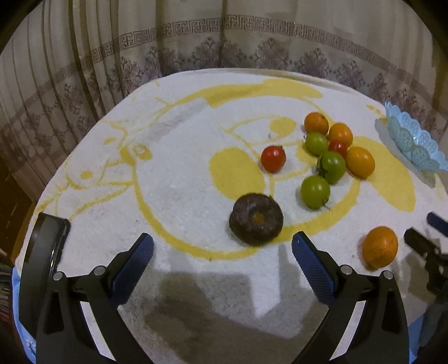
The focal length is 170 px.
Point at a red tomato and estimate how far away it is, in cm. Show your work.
Location: (273, 158)
Edges: (273, 145), (273, 173)
Size in pixels = 173 - 145 = 28 px
Real size ~ 3.0 cm
Depth = focal length * real size / size in pixels = 170 * 3.0 / 28 = 18.2 cm
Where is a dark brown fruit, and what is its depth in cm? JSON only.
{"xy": [255, 219], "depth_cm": 12.6}
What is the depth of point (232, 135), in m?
0.22
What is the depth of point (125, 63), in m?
0.34
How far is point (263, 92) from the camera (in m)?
0.31
